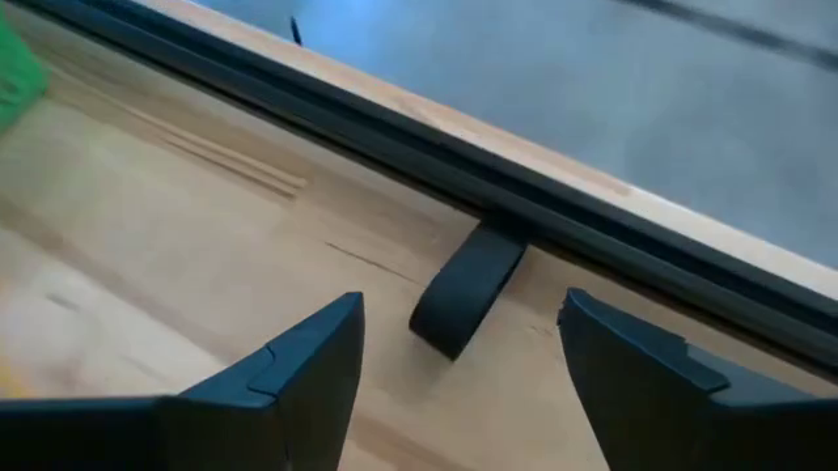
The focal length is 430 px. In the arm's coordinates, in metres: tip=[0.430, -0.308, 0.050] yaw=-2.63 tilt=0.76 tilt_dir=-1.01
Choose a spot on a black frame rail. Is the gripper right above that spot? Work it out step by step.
Black frame rail: pixel (783, 313)
Spot straight below the gripper: (464, 332)
Error right in the image: about 0.109 m
Error up in the image: about 0.006 m
Image right, in the arm's axes = (cos(yaw), sin(yaw)) = (cos(-2.63), sin(-2.63)) = (-0.872, -0.490)
Image up, in the arm's axes = (-sin(yaw), cos(yaw)) = (0.490, -0.872)
Move = error right * image right + error up * image up = 0.109 * (-0.872, -0.490) + 0.006 * (0.490, -0.872) = (-0.092, -0.059) m
Target = tip + move = (0.430, -0.308) + (-0.092, -0.059) = (0.338, -0.367) m
Distance to move = sqrt((-0.092)^2 + (-0.059)^2) = 0.109 m
Lined up (within 0.02 m)? 0.109 >= 0.02, so no
